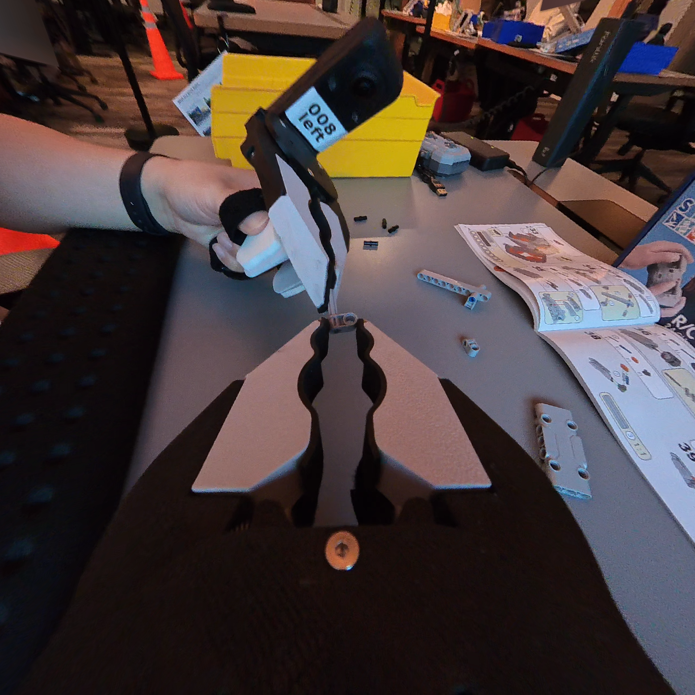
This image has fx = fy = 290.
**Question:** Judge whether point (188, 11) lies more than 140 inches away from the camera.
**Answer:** nope

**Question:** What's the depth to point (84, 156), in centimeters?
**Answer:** Roughly 23.8 centimeters.

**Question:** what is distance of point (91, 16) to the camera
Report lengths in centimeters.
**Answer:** 368.9 centimeters or so.

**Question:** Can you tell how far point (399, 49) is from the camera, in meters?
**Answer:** The depth is 3.799 meters.

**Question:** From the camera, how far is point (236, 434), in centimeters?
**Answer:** Roughly 7.6 centimeters from the viewpoint.

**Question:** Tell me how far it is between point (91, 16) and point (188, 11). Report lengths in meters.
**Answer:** That's roughly 3.221 meters.

